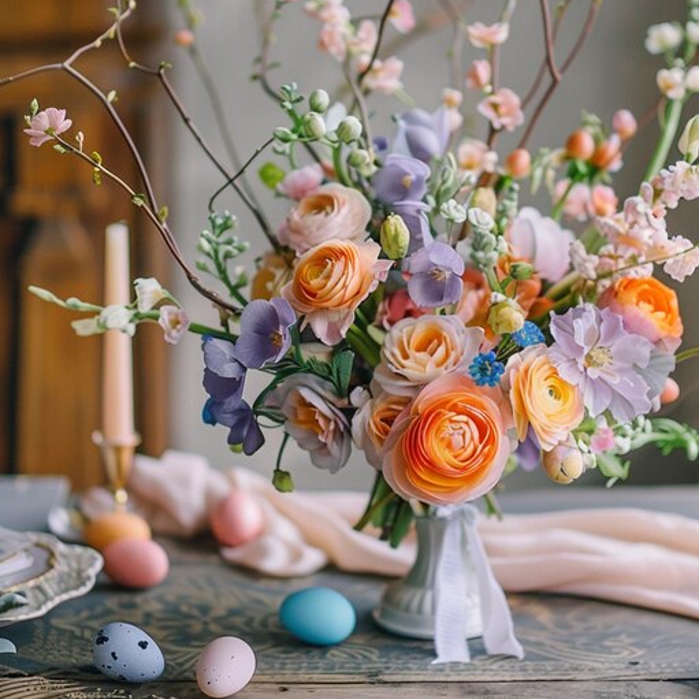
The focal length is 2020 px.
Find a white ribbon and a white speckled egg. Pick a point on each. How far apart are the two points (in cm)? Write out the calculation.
White ribbon: pixel (457, 592), depth ≈ 146.6 cm
White speckled egg: pixel (126, 653), depth ≈ 139.1 cm
Gap in the image plane ≈ 23.1 cm
Depth gap = 146.6 - 139.1 = 7.5 cm
Distance = sqrt(gap in the image plane^2 + depth gap^2) = sqrt(23.1^2 + 7.5^2) = 24.3 cm
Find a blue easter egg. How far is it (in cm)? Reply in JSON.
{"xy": [318, 616], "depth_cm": 146.5}
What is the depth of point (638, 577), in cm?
157.5
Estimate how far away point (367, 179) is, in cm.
145.6
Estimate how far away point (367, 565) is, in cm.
163.3
